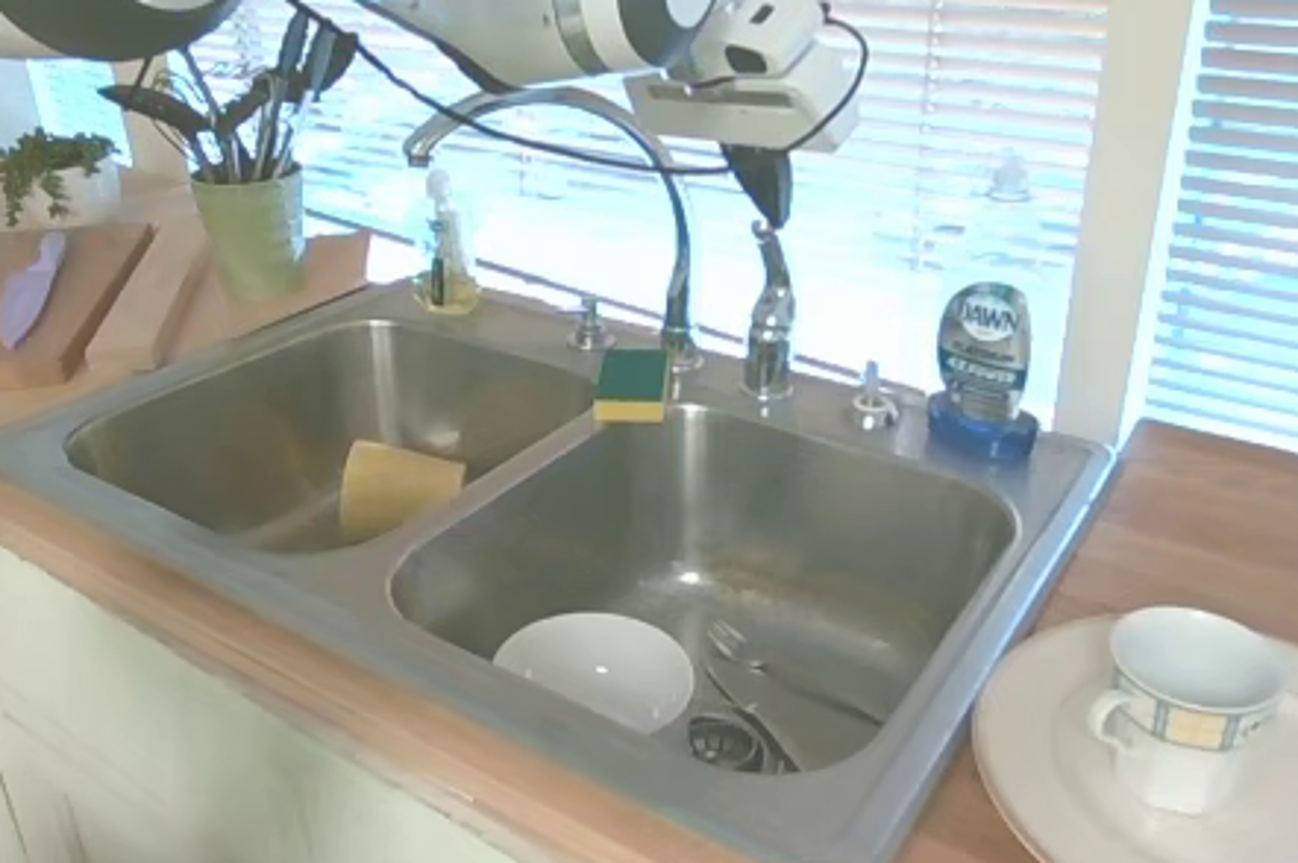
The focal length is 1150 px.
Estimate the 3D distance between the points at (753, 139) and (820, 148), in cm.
6.2
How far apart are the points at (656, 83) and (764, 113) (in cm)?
10.4
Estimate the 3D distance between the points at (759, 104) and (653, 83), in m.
0.10
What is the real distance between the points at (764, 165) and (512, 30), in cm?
25.3
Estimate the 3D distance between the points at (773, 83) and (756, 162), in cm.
11.3
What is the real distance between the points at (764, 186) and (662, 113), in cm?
10.1
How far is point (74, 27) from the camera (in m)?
0.38
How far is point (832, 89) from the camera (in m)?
0.81
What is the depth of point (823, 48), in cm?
80.8
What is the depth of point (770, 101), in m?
0.84
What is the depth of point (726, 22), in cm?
79.8
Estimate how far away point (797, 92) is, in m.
0.80
